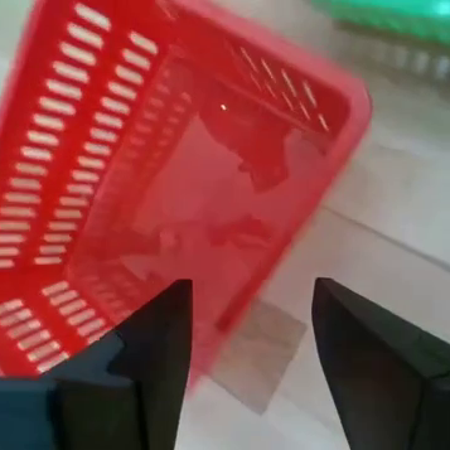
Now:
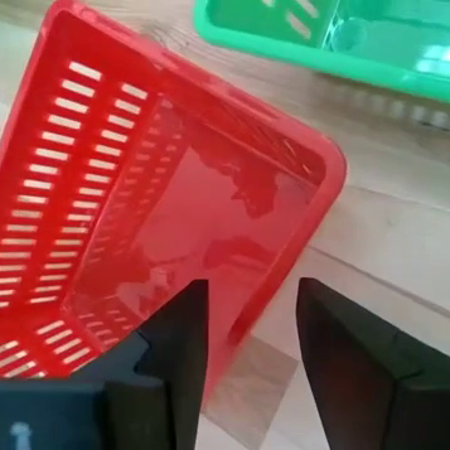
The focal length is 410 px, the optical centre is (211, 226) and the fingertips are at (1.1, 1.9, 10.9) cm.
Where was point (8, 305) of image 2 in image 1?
[12, 267]
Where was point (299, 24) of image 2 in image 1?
out of view
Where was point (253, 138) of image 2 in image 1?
[268, 89]
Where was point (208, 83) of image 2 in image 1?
[225, 20]
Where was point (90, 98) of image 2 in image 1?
[97, 48]
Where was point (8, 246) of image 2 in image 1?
[11, 206]
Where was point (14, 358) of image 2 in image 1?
[20, 318]
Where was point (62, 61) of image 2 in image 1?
[69, 4]
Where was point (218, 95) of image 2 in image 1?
[236, 32]
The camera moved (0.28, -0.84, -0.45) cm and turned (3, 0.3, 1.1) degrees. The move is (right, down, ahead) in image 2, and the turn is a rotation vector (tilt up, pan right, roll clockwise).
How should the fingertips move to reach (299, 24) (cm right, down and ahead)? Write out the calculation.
In image 1: out of view, so can't triangulate
Depth by eye ≈ 14.3 cm
Right of the camera = (x - centre x) * depth / focal length = (299 - 211) * 14.3 / 410 = 3.1 cm
Down from the camera = (y - centre y) * depth / focal length = (24 - 226) * 14.3 / 410 = -7.0 cm
Offset = (right, down, depth) - fingertips = (3.1, -7.0, 14.3) - (1.1, 1.9, 10.9) = (2.0, -8.9, 3.4) cm
Would closing now pinch that exact spot? no
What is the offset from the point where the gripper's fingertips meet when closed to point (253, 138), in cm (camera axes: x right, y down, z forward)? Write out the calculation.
In image 1: (268, 89)
Lens distortion: small
With the camera's turn undone = (268, 89) rotated by (-3, -0.3, -1.1) degrees = (263, 112)
Disparity in y = 112 - 138 = -26 px
Pixels from centre = 112 - 226 = -114 px
Depth = (focal length * move down - pixels from centre * move ahead) / disparity = (410 * (-0.84) - (-114) * (-0.45)) / (-26) = (-344.4 - 51.3) / (-26) = -395.7 / (-26) = 15.2 cm
Right of the camera = (x - centre x) * depth / focal length = (253 - 211) * 15.2 / 410 = 1.6 cm
Down from the camera = (y - centre y) * depth / focal length = (138 - 226) * 15.2 / 410 = -3.3 cm
Offset = (right, down, depth) - fingertips = (1.6, -3.3, 15.2) - (1.1, 1.9, 10.9) = (0.5, -5.2, 4.3) cm
Would closing now pinch that exact spot? no
